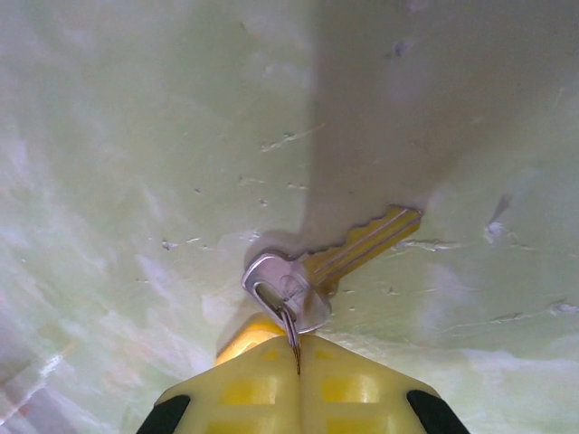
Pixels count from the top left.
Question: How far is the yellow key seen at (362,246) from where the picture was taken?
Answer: From the viewpoint of this photo, the yellow key seen at (362,246) is 8.0cm away.

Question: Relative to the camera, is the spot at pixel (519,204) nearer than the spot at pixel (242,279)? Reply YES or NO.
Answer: YES

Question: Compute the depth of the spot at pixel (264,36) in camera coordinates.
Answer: The range from the camera to the spot at pixel (264,36) is 6.5cm.

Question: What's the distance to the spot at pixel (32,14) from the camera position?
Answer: The spot at pixel (32,14) lies at roughly 8.3cm from the camera.

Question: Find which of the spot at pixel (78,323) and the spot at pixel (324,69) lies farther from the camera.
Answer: Of the spot at pixel (78,323) and the spot at pixel (324,69), the more remote from the camera is the spot at pixel (78,323).

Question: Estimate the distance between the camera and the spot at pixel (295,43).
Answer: The camera is separated from the spot at pixel (295,43) by 6.4cm.

